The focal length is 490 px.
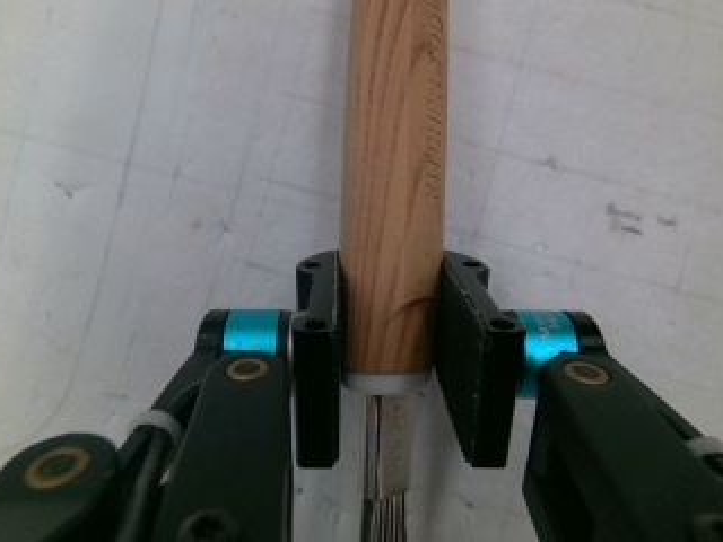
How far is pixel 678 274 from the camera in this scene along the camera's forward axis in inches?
4.35

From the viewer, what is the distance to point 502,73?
108 millimetres

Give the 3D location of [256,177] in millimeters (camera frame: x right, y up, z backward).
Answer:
(-23, 21, -108)

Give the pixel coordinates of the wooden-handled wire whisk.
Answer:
[394,170]

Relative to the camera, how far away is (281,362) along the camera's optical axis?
6.6 centimetres

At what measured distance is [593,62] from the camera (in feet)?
0.355

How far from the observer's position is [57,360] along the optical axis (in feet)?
0.357

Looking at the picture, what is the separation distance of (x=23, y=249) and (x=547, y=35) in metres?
0.126

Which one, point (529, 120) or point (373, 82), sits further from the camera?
point (529, 120)

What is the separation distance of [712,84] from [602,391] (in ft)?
0.281

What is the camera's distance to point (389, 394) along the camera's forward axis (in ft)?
0.263

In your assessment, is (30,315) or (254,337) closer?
(254,337)

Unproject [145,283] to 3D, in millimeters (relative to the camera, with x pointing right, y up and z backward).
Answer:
(-49, -3, -108)

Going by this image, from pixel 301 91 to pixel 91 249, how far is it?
59 millimetres

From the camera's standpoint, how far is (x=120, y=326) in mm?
109

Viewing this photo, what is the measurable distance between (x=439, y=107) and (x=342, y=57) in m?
0.036

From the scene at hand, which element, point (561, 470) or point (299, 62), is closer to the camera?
point (561, 470)

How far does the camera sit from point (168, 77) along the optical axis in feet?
0.350
